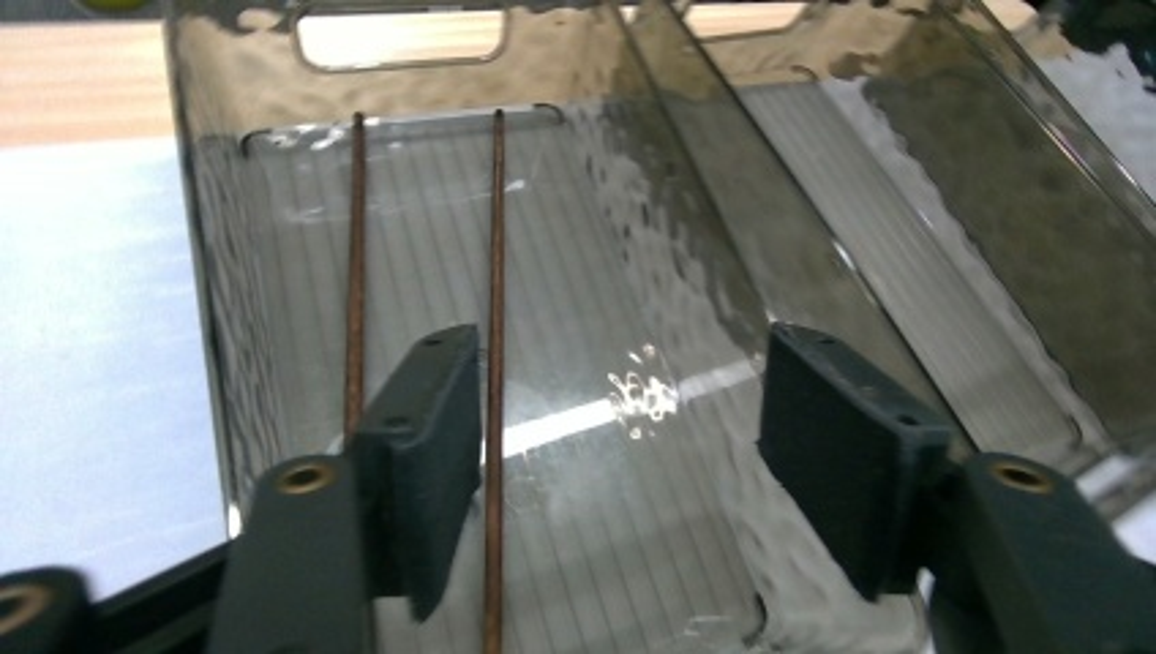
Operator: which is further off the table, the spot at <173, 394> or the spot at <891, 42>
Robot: The spot at <891, 42> is higher.
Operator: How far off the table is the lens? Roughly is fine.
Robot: It's 215 mm up.
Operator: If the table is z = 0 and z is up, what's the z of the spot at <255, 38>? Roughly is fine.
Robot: It's 45 mm up.
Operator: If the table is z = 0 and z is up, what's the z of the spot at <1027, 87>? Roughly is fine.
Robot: It's 58 mm up.
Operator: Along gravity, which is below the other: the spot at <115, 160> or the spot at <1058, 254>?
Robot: It's the spot at <115, 160>.
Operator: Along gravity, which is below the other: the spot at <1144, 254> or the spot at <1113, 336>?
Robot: It's the spot at <1113, 336>.
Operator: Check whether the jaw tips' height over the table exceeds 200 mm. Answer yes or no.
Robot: no
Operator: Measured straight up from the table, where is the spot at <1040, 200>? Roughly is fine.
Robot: Its height is 36 mm.
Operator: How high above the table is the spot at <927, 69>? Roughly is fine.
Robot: Its height is 34 mm.
